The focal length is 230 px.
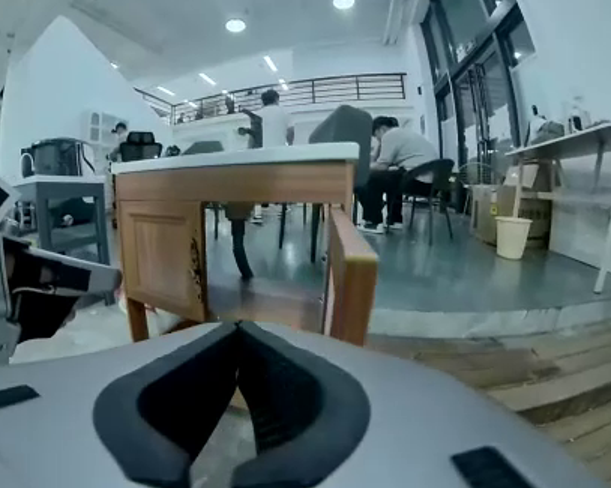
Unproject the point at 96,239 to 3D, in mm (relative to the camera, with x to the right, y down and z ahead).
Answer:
(-1078, 14, 868)

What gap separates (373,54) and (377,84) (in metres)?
0.823

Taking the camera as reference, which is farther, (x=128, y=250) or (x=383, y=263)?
(x=383, y=263)

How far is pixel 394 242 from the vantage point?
1.925 meters

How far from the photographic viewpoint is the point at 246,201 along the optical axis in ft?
1.322

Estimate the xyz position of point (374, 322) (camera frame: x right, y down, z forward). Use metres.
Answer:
(0.274, 0.303, 0.902)

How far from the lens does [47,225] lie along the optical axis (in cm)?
60.1

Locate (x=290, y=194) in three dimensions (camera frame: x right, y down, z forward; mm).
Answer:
(-24, -85, 388)

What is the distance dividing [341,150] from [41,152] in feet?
10.213

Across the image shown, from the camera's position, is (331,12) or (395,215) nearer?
(395,215)

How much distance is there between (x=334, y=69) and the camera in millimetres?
4992

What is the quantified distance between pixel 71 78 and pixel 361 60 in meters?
6.337

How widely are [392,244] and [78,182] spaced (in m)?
2.152

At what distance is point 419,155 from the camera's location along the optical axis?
181.6 cm

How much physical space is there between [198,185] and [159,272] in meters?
0.252

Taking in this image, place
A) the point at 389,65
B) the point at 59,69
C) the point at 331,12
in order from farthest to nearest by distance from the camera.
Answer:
the point at 389,65, the point at 331,12, the point at 59,69

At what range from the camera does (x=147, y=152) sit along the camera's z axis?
6.666ft

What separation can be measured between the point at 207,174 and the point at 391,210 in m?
2.216

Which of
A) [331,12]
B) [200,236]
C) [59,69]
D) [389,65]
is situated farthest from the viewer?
[389,65]

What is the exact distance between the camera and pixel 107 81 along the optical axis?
229.8 cm

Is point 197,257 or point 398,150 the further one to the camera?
point 398,150

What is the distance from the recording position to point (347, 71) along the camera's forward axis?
16.333ft

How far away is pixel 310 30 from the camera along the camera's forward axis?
4.376 meters
